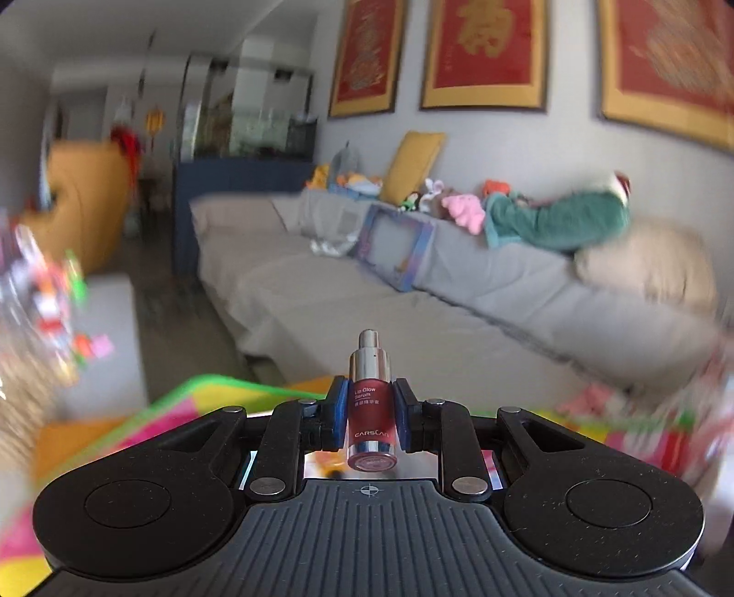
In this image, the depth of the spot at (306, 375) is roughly 0.84 meters.
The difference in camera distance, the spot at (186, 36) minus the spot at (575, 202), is 2.10 meters.
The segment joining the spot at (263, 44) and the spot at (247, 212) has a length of 2.53 meters.
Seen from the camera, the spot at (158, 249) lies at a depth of 2.80 meters.
